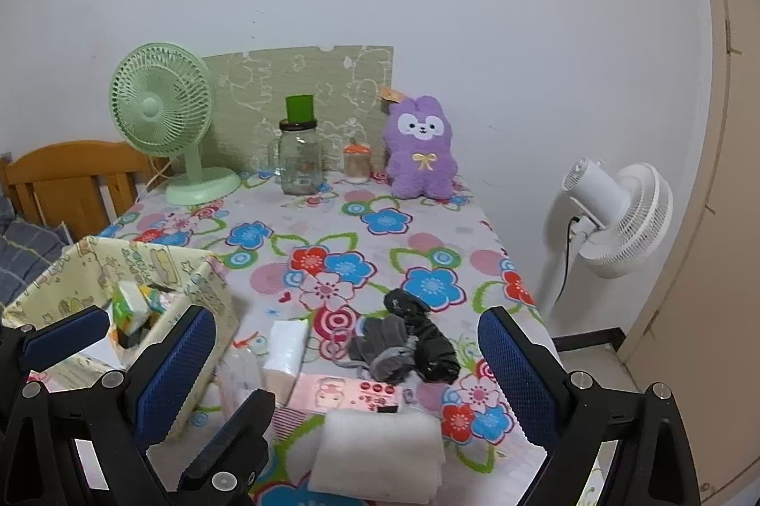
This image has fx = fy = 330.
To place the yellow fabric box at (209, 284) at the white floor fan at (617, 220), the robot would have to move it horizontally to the right in the image.
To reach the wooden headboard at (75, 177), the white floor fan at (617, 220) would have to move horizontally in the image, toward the left.
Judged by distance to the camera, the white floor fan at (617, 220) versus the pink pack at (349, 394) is farther.
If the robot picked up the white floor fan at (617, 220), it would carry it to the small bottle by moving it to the left in the frame.
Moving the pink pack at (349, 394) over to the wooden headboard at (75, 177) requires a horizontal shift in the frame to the left.
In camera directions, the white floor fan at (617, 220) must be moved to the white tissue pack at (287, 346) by 64 cm to the left, 11 cm down and 25 cm back.
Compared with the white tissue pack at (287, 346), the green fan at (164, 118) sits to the left in the photo.
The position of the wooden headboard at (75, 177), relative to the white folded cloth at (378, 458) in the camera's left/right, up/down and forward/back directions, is 86 cm to the left, 29 cm up and 58 cm forward.
